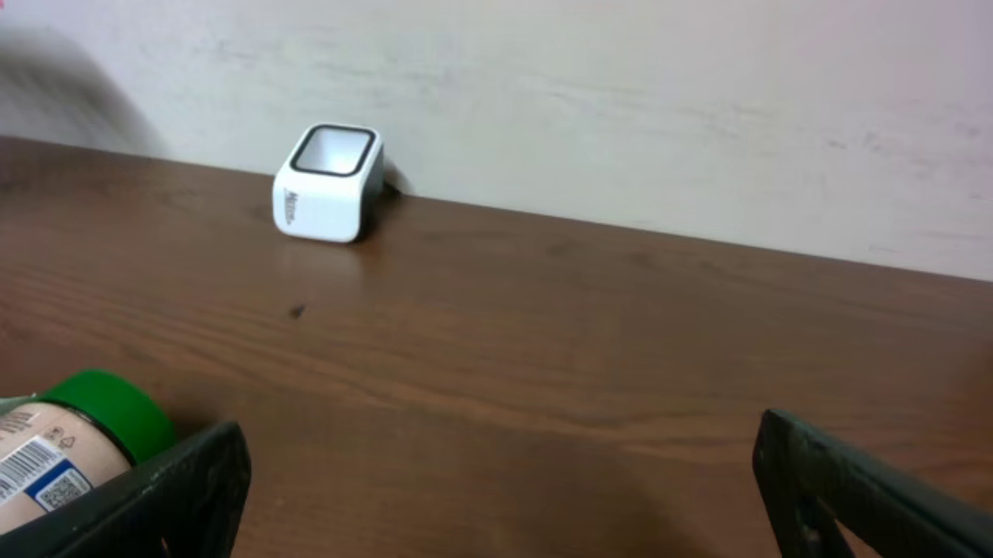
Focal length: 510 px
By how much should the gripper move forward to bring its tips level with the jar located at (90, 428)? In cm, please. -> 9.5 centimeters from the fingertips.
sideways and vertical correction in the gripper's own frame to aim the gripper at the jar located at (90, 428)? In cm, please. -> Move the gripper 17.3 centimeters to the left and 7.7 centimeters down.
